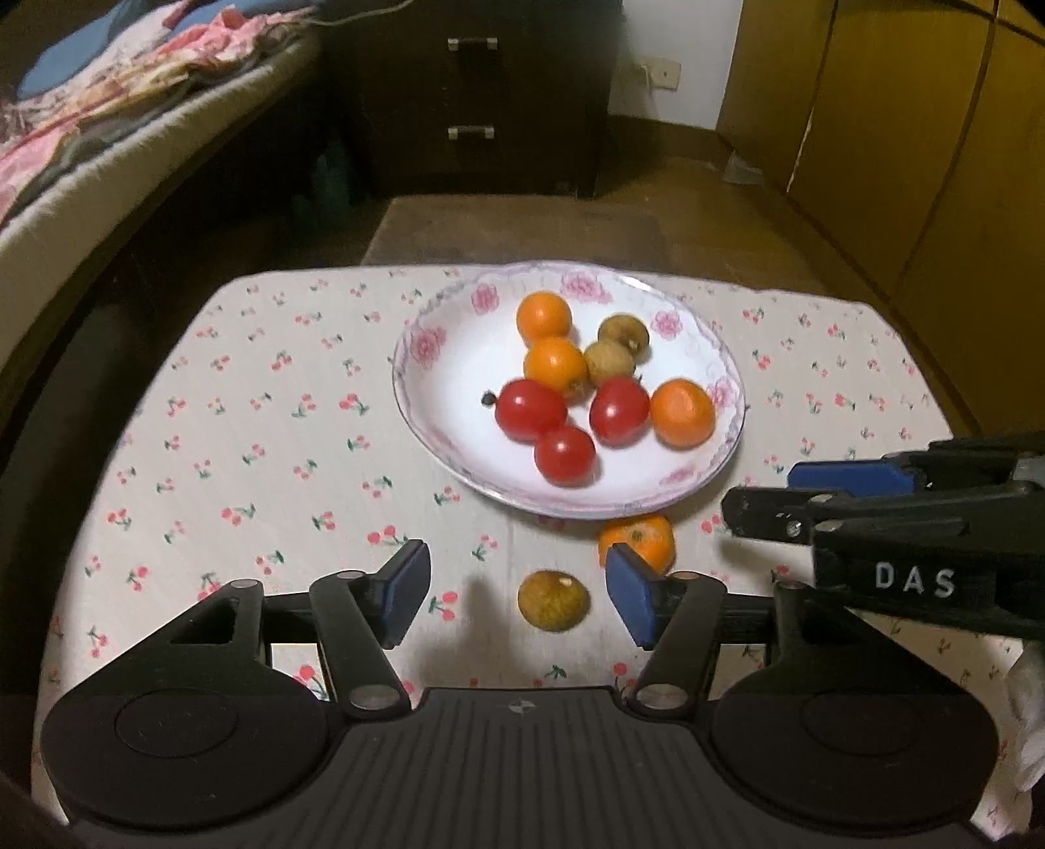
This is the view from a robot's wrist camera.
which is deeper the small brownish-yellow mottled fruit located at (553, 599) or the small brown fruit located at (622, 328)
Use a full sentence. Of the pair the small brownish-yellow mottled fruit located at (553, 599) and the small brown fruit located at (622, 328), the one farther out is the small brown fruit.
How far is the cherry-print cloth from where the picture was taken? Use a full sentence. From the viewpoint of this photo, the cherry-print cloth is 238 millimetres away.
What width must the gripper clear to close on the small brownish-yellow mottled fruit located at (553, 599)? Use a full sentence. In reality, the small brownish-yellow mottled fruit located at (553, 599) is 29 millimetres wide.
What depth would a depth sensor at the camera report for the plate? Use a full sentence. The plate sits 280 millimetres from the camera.
